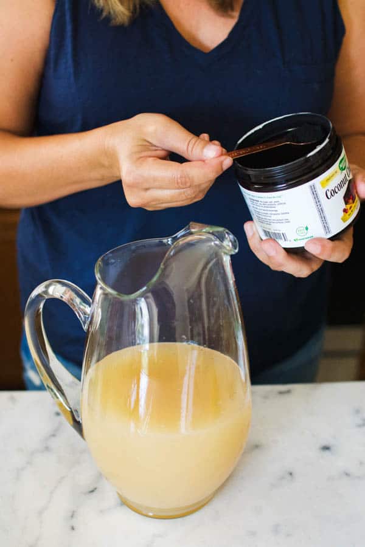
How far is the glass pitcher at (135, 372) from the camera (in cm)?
49.7
